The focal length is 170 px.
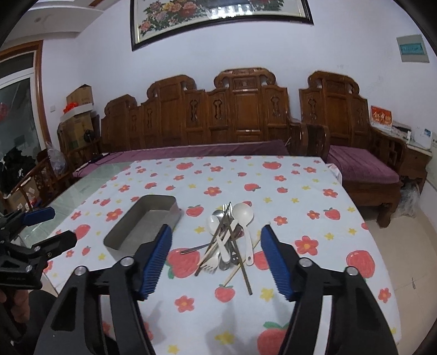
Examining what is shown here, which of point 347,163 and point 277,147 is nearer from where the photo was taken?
point 347,163

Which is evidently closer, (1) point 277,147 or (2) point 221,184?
(2) point 221,184

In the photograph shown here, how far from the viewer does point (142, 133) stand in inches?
63.81

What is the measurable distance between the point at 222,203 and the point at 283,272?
1.377 ft

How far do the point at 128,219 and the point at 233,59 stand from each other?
1.45 meters

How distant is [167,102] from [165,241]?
163.9 centimetres

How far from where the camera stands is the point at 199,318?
0.21m

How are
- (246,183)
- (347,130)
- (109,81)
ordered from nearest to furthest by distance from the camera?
(246,183) < (347,130) < (109,81)

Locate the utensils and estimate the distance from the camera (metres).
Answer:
(228, 237), 0.351 metres

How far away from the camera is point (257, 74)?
1.22m

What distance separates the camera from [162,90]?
1.45 meters

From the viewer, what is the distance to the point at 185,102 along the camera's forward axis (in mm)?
1441

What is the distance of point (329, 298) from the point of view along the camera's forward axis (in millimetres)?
191

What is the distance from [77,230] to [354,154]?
1587mm

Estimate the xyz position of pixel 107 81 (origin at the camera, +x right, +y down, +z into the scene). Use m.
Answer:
(-1.366, -1.215, 1.539)

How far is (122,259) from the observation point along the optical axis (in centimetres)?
6.9

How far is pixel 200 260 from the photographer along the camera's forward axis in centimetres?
31.1

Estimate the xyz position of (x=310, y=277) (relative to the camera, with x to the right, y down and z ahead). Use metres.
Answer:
(0.042, 0.044, 0.060)
